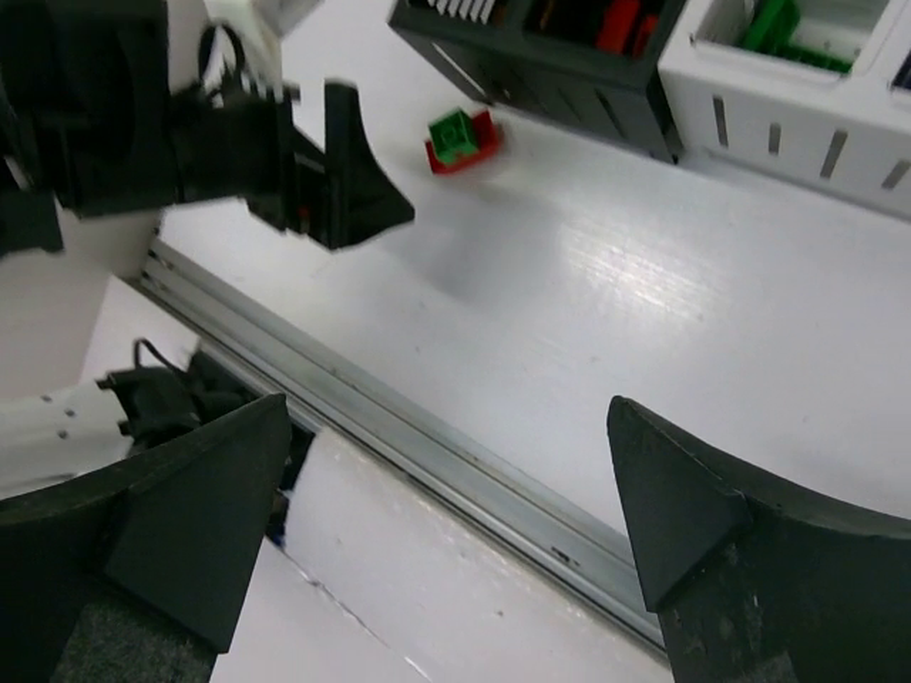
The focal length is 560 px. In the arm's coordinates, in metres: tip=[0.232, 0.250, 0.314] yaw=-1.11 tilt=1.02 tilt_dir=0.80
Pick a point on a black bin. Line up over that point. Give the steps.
Black bin: at (570, 78)
Spot straight below the gripper: (657, 387)
Gap right in the picture ≈ -0.022 m
Gap up in the picture ≈ 0.182 m
Picture right, in the arm's axes = (cos(yaw), sin(yaw)) = (cos(-1.11), sin(-1.11)) = (0.445, -0.896)
Picture up, in the arm's axes = (-sin(yaw), cos(yaw)) = (0.896, 0.445)
Move = gap right * picture right + gap up * picture up = -0.022 * (0.445, -0.896) + 0.182 * (0.896, 0.445) = (0.153, 0.101) m
New position = tip + move = (0.232, 0.250) + (0.153, 0.101) = (0.385, 0.351) m
Length of the move = sqrt(0.153^2 + 0.101^2) = 0.183 m
Lined up to begin with (within 0.02 m)? 0.183 >= 0.02, so no
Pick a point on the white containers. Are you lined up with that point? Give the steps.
White containers: at (797, 120)
Spot straight below the gripper: (657, 387)
Gap right in the picture ≈ 0.092 m
Gap up in the picture ≈ 0.135 m
Picture right, in the arm's axes = (cos(yaw), sin(yaw)) = (cos(-1.11), sin(-1.11)) = (0.445, -0.896)
Picture up, in the arm's axes = (-sin(yaw), cos(yaw)) = (0.896, 0.445)
Move = gap right * picture right + gap up * picture up = 0.092 * (0.445, -0.896) + 0.135 * (0.896, 0.445) = (0.162, -0.022) m
New position = tip + move = (0.232, 0.250) + (0.162, -0.022) = (0.394, 0.228) m
Length of the move = sqrt(0.162^2 + (-0.022)^2) = 0.163 m
Lined up (within 0.02 m)? 0.163 >= 0.02, so no
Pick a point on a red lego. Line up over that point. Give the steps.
Red lego: at (619, 26)
Spot straight below the gripper: (657, 387)
Gap right in the picture ≈ -0.007 m
Gap up in the picture ≈ 0.243 m
Picture right, in the arm's axes = (cos(yaw), sin(yaw)) = (cos(-1.11), sin(-1.11)) = (0.445, -0.896)
Picture up, in the arm's axes = (-sin(yaw), cos(yaw)) = (0.896, 0.445)
Move = gap right * picture right + gap up * picture up = -0.007 * (0.445, -0.896) + 0.243 * (0.896, 0.445) = (0.215, 0.114) m
New position = tip + move = (0.232, 0.250) + (0.215, 0.114) = (0.447, 0.364) m
Length of the move = sqrt(0.215^2 + 0.114^2) = 0.243 m
Lined up to begin with (within 0.02 m)? 0.243 >= 0.02, so no
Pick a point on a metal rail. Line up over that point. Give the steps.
Metal rail: at (429, 443)
Spot straight below the gripper: (657, 387)
Gap right in the picture ≈ -0.201 m
Gap up in the picture ≈ -0.052 m
Picture right, in the arm's axes = (cos(yaw), sin(yaw)) = (cos(-1.11), sin(-1.11)) = (0.445, -0.896)
Picture up, in the arm's axes = (-sin(yaw), cos(yaw)) = (0.896, 0.445)
Move = gap right * picture right + gap up * picture up = -0.201 * (0.445, -0.896) + (-0.052) * (0.896, 0.445) = (-0.136, 0.157) m
New position = tip + move = (0.232, 0.250) + (-0.136, 0.157) = (0.096, 0.407) m
Length of the move = sqrt((-0.136)^2 + 0.157^2) = 0.208 m
Lined up to begin with (within 0.02 m)? 0.208 >= 0.02, so no
